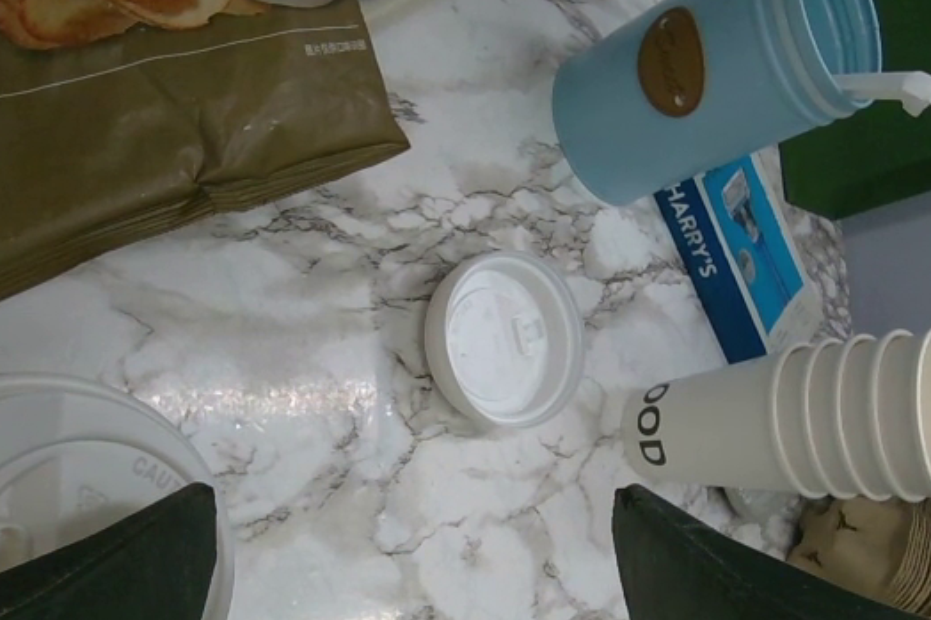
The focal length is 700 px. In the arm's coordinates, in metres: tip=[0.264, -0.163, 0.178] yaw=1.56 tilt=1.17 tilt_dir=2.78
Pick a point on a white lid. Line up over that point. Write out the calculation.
White lid: at (503, 336)
Going straight down, the gripper lands at: (169, 519)
Gap right in the picture ≈ 0.157 m
Gap up in the picture ≈ 0.097 m
Picture right, in the arm's axes = (cos(yaw), sin(yaw)) = (cos(1.56), sin(1.56)) = (0.011, 1.000)
Picture up, in the arm's axes = (-sin(yaw), cos(yaw)) = (-1.000, 0.011)
Move = gap right · picture right + gap up · picture up = 0.157 · (0.011, 1.000) + 0.097 · (-1.000, 0.011) = (-0.095, 0.158) m
New position = tip + move = (0.264, -0.163) + (-0.095, 0.158) = (0.169, -0.005) m
Length of the move = √((-0.095)² + 0.158²) = 0.184 m
Already lined up (within 0.02 m)? 0.184 ≥ 0.02, so no
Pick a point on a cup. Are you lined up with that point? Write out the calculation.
Cup: at (700, 429)
Going straight down, the gripper lands at: (169, 519)
Gap right in the picture ≈ 0.280 m
Gap up in the picture ≈ 0.055 m
Picture right, in the arm's axes = (cos(yaw), sin(yaw)) = (cos(1.56), sin(1.56)) = (0.011, 1.000)
Picture up, in the arm's axes = (-sin(yaw), cos(yaw)) = (-1.000, 0.011)
Move = gap right · picture right + gap up · picture up = 0.280 · (0.011, 1.000) + 0.055 · (-1.000, 0.011) = (-0.052, 0.281) m
New position = tip + move = (0.264, -0.163) + (-0.052, 0.281) = (0.212, 0.118) m
Length of the move = √((-0.052)² + 0.281²) = 0.286 m
Lined up (within 0.02 m)? 0.286 ≥ 0.02, so no
